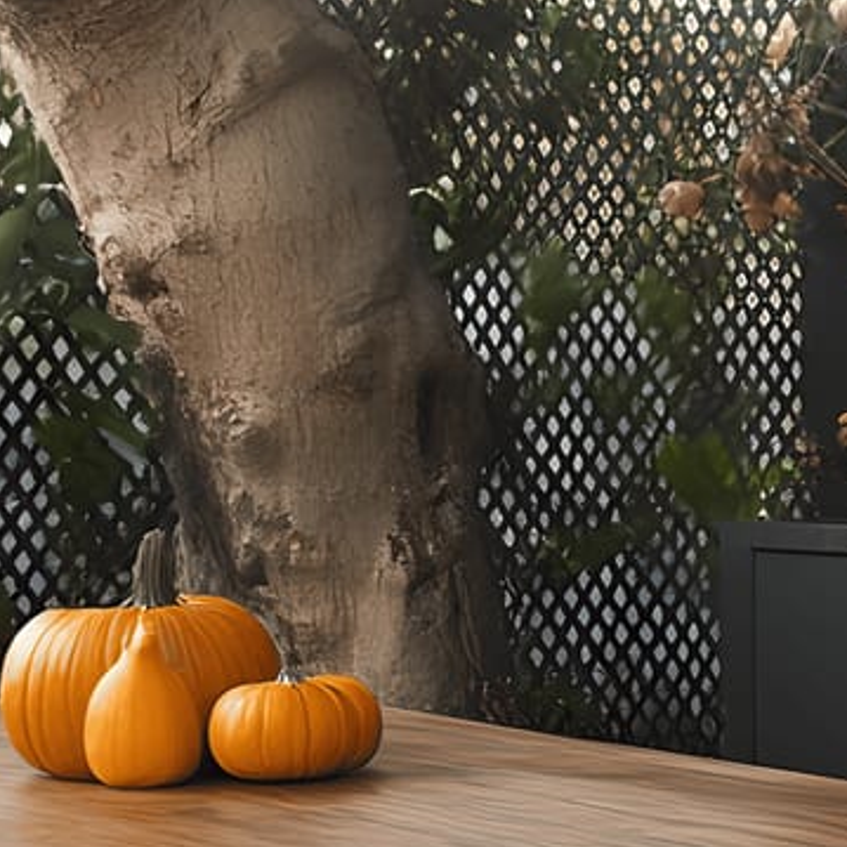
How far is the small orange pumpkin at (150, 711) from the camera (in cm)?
298.4
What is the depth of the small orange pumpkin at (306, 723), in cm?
301.8
